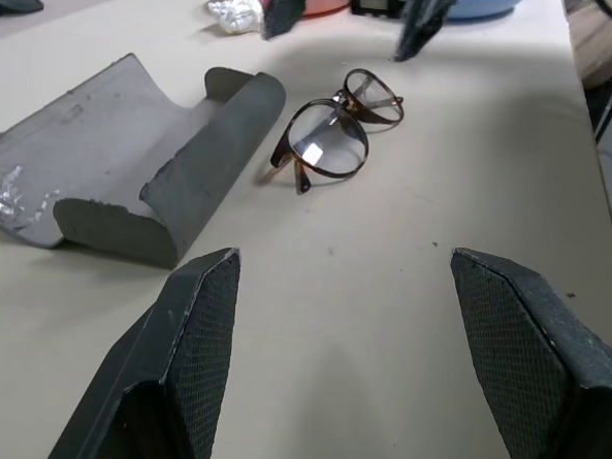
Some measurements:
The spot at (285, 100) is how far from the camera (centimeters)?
28.0
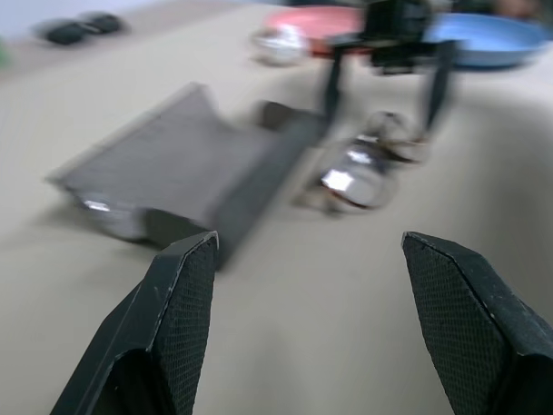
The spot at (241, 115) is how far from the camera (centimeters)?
34.2
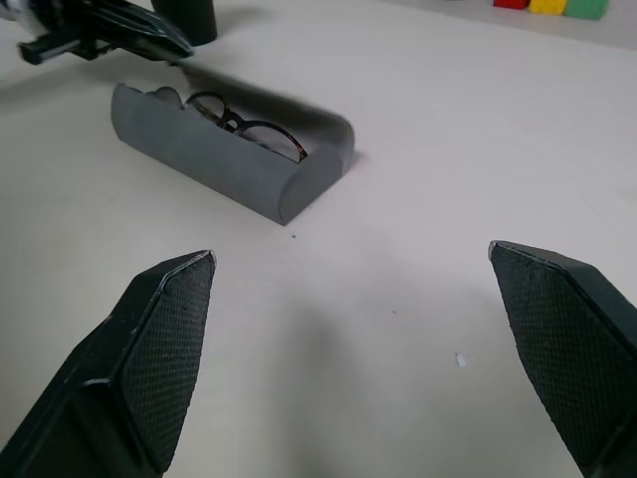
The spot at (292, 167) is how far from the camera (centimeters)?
20.3
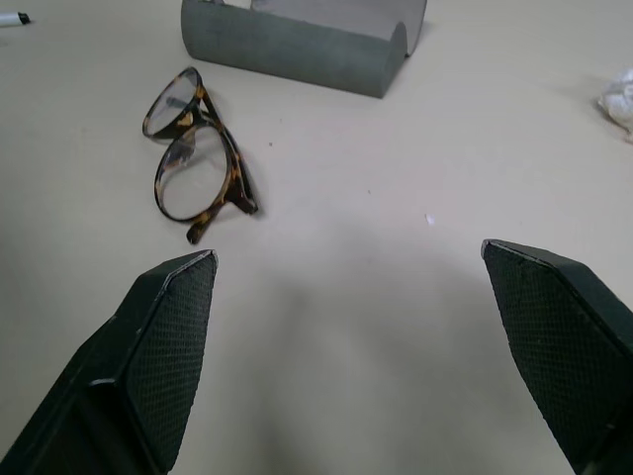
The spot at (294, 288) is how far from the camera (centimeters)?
15.8
